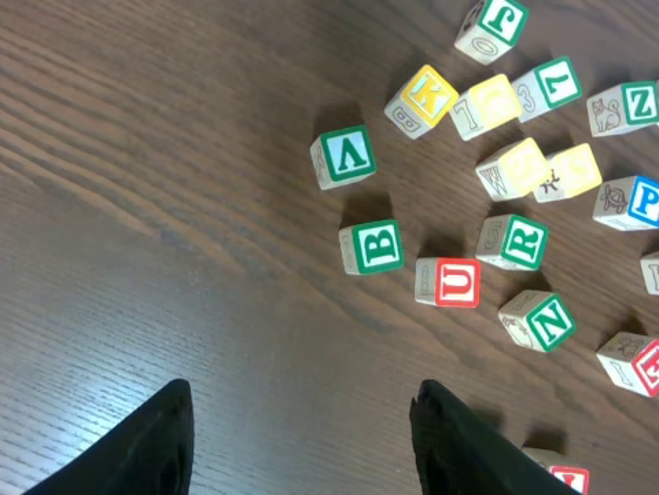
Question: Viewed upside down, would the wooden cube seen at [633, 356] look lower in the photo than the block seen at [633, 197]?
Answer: no

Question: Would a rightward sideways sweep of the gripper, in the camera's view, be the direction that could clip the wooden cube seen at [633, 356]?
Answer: yes

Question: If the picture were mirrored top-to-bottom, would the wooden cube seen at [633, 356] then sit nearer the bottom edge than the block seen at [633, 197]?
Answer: no

